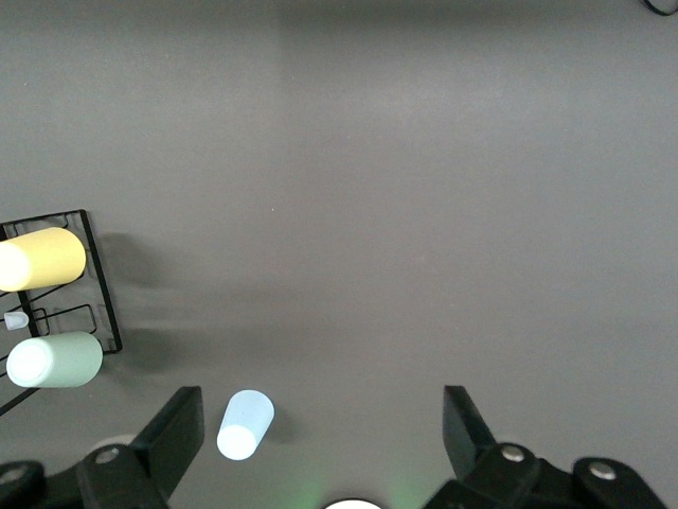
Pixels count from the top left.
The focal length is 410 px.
Prompt: Compared to pixel (39, 364), how much farther from the lens is pixel (89, 436)?
Response: It's 205 millimeters deeper.

Prompt: From the camera's point of view, is pixel (222, 292) more than 400 millimeters away? Return a boolean.
Response: true

Prompt: Looking at this photo, what's the depth of pixel (646, 434)?
Response: Its depth is about 660 millimeters.

Prompt: what is distance of pixel (618, 411) to the camera
Response: Looks like 652 millimeters.

Prompt: How far does pixel (154, 340) lie from the point of view of this shot?
Response: Estimated at 646 millimeters.

Prompt: what is distance of pixel (582, 268) to the camera
Response: Roughly 601 millimeters.

Prompt: Length of the straight line joining pixel (154, 340) and pixel (39, 364)?
Response: ~174 millimeters

